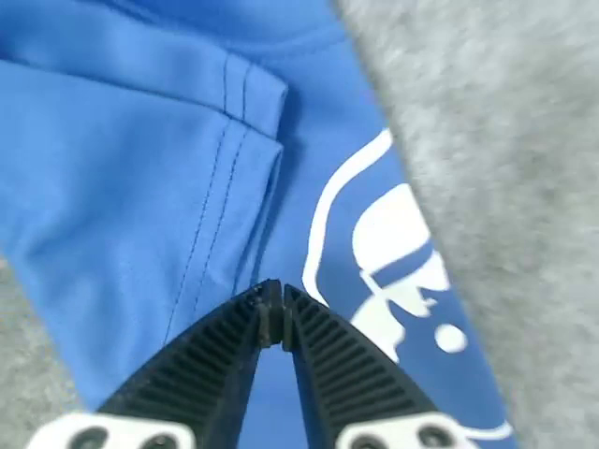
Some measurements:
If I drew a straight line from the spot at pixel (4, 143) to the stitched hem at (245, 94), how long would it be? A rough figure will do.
73 millimeters
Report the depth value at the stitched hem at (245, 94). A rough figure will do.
124 millimeters
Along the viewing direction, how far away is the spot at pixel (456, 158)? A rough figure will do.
141 millimeters
